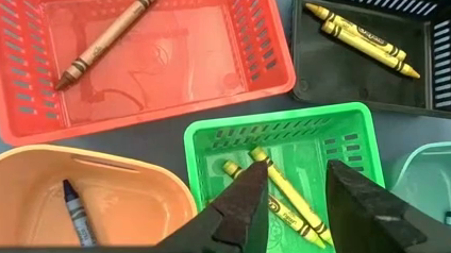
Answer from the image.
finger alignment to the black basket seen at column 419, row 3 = right 4.5 in, then up 1.8 in
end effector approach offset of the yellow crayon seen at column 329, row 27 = 7.1 in
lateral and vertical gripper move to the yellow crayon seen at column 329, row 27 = right 1.5 in, then up 1.1 in
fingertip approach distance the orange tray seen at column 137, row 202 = 3.6 in
